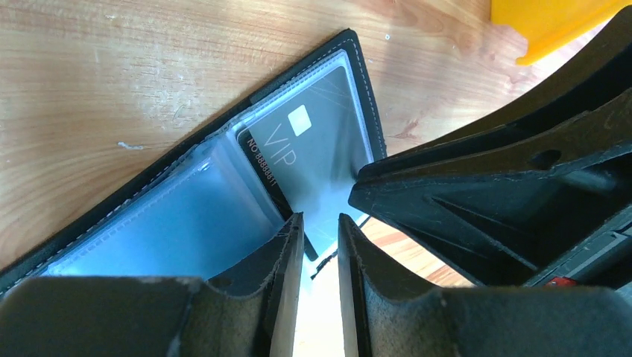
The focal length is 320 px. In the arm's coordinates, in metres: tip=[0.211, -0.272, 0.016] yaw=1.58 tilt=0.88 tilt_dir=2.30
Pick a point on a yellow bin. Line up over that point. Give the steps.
Yellow bin: at (549, 21)
Going straight down, the gripper lands at: (309, 214)
Error right in the image ≈ 0.159 m
Error up in the image ≈ 0.096 m
Image right, in the arm's axes = (cos(yaw), sin(yaw)) = (cos(1.58), sin(1.58)) = (-0.009, 1.000)
Image up, in the arm's axes = (-sin(yaw), cos(yaw)) = (-1.000, -0.009)
Move = error right · image right + error up · image up = 0.159 · (-0.009, 1.000) + 0.096 · (-1.000, -0.009) = (-0.097, 0.158) m
Goal = tip + move = (0.211, -0.272) + (-0.097, 0.158) = (0.114, -0.114) m
Distance to move = √((-0.097)² + 0.158²) = 0.185 m
Lined up to begin with (within 0.02 m)? 0.185 ≥ 0.02, so no
